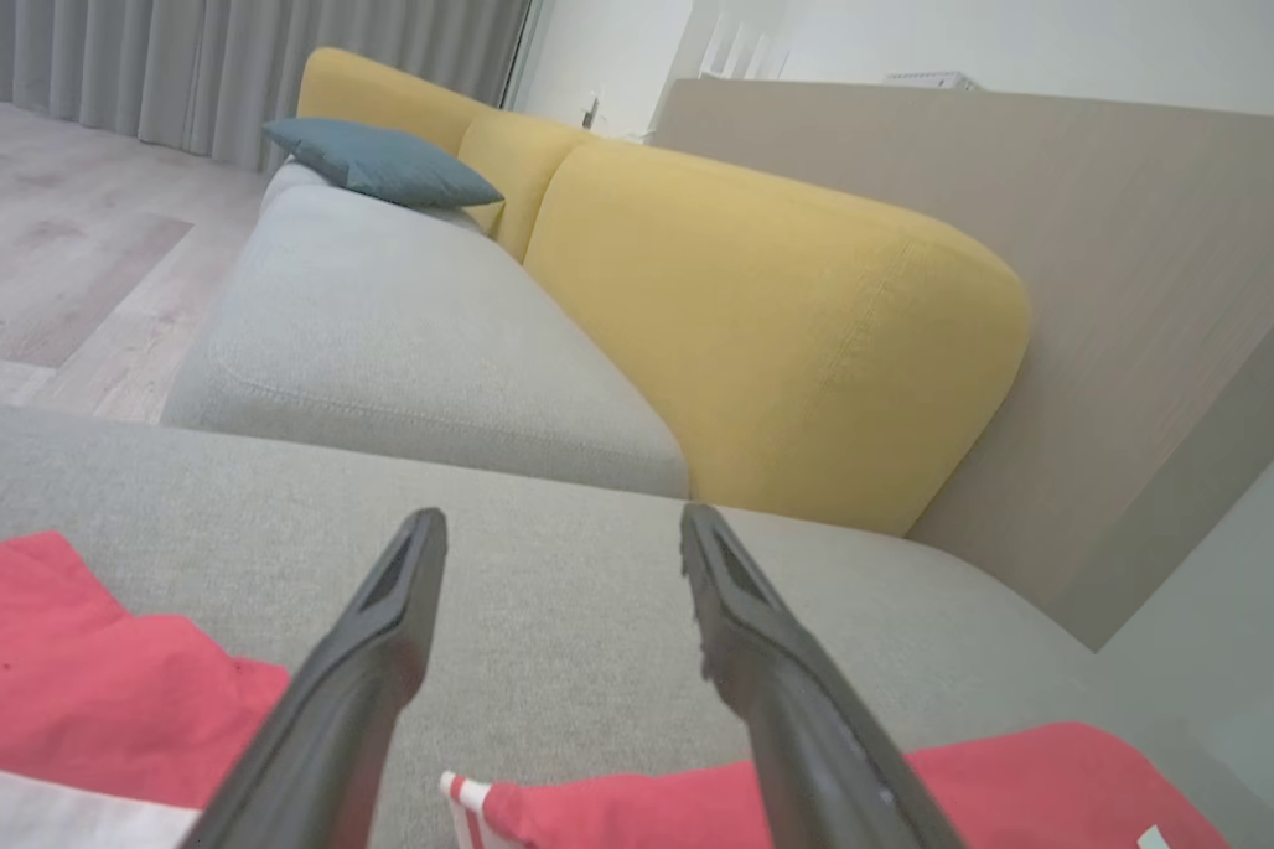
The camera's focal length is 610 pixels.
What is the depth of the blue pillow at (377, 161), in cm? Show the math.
Real size ≈ 64.6 cm
Opposite edges: (264, 129), (502, 197)
Apparent size = √((502 - 264)² + (197 - 129)²) = 248 px
Distance from the camera = focal length × real size / apparent size = 610 × 64.6 / 248 = 158.9 cm
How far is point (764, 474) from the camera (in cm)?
71.9
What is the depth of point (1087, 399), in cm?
68.5
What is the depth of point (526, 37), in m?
3.031
